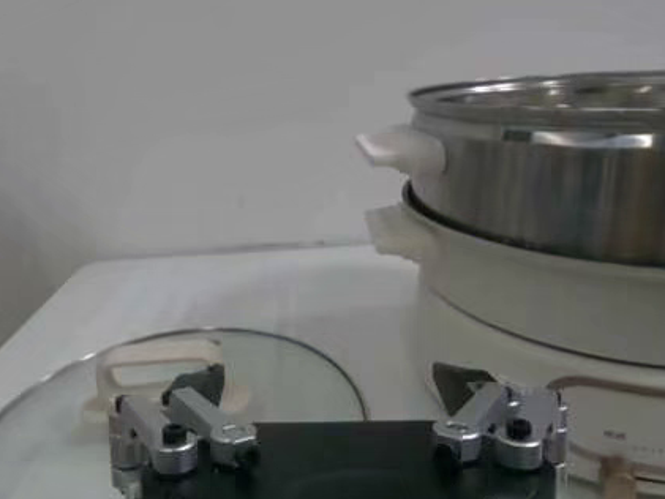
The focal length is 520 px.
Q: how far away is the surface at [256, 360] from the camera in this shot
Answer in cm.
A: 45.8 centimetres.
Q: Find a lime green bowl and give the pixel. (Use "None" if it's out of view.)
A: None
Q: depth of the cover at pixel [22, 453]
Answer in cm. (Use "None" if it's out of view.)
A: 35.4 centimetres.
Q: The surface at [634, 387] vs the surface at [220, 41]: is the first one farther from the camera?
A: No.
